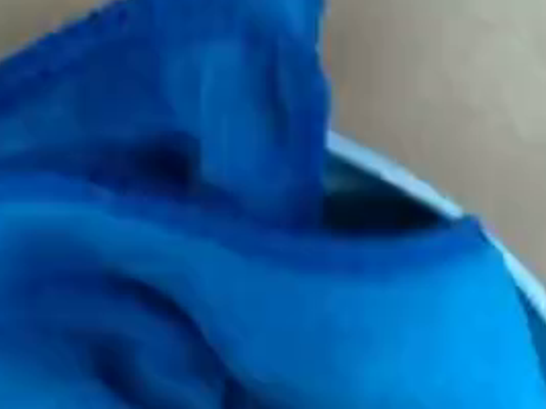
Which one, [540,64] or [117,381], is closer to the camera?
[117,381]

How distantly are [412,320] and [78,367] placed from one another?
55mm

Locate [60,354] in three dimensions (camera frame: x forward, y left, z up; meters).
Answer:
(0.128, 0.035, -0.025)

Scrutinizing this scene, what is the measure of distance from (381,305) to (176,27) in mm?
61

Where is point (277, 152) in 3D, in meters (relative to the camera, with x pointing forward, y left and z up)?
(0.142, -0.001, 0.009)

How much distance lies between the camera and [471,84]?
0.536 ft

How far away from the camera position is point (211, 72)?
5.59 inches

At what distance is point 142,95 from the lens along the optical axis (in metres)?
0.14

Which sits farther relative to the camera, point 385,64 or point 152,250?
point 385,64

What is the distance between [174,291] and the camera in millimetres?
131

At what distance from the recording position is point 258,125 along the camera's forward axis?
14.2 cm

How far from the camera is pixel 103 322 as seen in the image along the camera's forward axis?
0.13m

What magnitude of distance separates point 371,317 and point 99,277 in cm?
4.6

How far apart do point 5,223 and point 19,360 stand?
0.074ft

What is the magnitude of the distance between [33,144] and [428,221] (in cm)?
7.4

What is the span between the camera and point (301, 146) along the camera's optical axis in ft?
0.47

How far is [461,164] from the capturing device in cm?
16.7

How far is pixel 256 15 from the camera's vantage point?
0.14 meters

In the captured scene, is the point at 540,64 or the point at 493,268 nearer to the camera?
the point at 493,268

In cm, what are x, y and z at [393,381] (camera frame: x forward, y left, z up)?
(13.4, -2.0, -3.0)
